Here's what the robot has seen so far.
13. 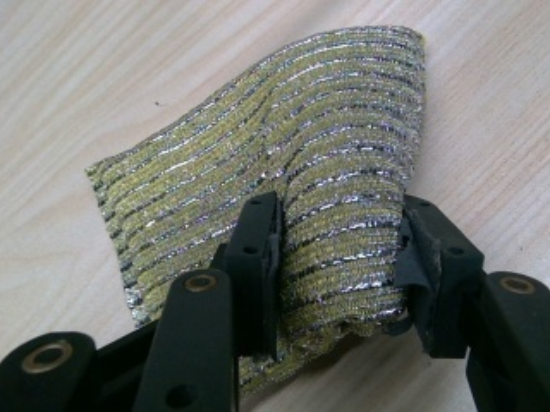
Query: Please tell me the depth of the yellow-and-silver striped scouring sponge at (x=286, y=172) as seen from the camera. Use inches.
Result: Maybe 3.8 in.
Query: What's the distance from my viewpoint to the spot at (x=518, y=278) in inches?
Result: Approximately 2.7 in.
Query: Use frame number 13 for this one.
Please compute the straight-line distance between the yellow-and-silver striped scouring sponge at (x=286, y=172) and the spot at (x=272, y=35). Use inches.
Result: That's roughly 2.9 in.
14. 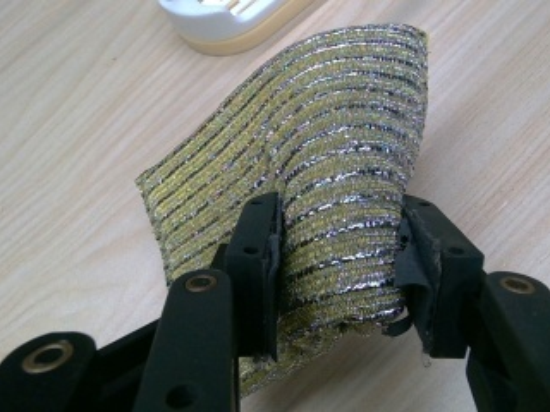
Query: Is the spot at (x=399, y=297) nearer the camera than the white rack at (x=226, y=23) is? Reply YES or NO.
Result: YES
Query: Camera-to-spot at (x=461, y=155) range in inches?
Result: I'd say 5.9 in.
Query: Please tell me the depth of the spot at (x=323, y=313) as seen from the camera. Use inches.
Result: Approximately 3.2 in.
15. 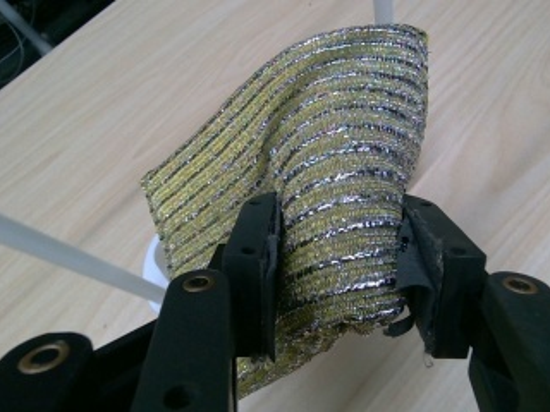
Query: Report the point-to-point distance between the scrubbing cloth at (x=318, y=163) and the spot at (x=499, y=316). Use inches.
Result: Approximately 2.1 in.
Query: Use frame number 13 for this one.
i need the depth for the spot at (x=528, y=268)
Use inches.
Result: Its depth is about 4.1 in.
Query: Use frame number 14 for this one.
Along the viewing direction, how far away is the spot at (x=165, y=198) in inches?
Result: The camera is 5.4 in from the spot at (x=165, y=198).
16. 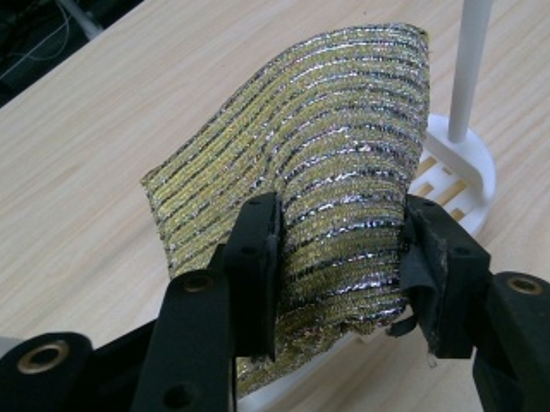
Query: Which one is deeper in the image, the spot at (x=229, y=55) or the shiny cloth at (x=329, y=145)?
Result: I think the spot at (x=229, y=55).
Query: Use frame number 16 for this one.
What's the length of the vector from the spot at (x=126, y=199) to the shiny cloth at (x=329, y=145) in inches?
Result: 6.9 in or so.
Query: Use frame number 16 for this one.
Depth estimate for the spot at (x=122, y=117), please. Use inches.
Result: Somewhere near 10.4 in.
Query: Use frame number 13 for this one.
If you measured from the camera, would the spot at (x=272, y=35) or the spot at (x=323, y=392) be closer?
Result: the spot at (x=323, y=392)
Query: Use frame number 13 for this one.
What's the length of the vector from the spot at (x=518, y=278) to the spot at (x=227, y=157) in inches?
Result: Around 3.0 in.
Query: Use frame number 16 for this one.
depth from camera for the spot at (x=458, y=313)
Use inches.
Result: It's roughly 2.9 in from the lens.
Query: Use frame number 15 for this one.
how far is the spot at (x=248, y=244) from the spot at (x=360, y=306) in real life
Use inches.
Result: It's about 1.1 in.
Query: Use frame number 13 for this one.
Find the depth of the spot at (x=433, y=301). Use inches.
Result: 2.9 in, roughly.
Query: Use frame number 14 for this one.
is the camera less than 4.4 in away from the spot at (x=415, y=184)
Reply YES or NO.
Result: NO
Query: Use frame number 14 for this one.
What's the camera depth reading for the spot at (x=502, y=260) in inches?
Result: Its depth is about 5.3 in.
